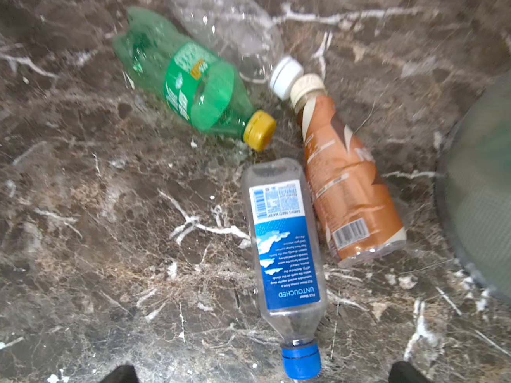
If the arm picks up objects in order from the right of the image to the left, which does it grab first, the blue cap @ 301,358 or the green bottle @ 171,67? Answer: the blue cap
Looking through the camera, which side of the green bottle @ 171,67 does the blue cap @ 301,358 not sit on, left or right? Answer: left
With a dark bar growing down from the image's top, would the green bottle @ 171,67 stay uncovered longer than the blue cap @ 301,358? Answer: no
